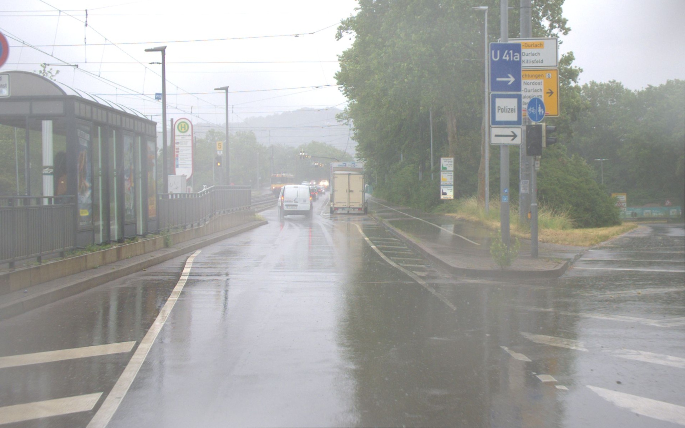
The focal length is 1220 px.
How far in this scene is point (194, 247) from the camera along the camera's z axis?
28.8 metres

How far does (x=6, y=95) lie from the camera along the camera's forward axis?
15738mm

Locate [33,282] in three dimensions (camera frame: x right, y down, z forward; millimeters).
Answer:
(-4042, 952, 16080)

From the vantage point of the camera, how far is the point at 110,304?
1622 cm

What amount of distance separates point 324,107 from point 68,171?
186 inches

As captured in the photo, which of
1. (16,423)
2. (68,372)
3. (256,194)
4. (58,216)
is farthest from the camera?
(256,194)

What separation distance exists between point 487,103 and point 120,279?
23.9 ft

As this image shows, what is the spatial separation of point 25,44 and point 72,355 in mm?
6137

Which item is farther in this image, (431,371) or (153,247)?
(153,247)

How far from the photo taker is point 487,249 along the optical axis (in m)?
22.3

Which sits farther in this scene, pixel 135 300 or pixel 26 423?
pixel 135 300

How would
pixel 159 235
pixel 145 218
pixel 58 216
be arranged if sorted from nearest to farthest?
pixel 58 216 < pixel 145 218 < pixel 159 235

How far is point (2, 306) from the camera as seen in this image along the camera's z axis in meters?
14.1

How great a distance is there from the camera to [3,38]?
1586cm

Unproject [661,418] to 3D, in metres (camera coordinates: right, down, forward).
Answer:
(2.20, 1.42, 8.37)

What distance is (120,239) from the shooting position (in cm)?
2291

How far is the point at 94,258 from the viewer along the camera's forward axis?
65.4 ft

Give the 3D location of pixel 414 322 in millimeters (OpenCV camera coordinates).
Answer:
(1347, 2045, 22203)

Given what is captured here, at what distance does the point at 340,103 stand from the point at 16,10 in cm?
764

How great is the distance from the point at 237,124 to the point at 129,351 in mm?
34786

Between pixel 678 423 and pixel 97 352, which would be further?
pixel 97 352

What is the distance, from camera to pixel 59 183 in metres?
20.0

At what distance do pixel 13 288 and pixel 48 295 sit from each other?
507 millimetres
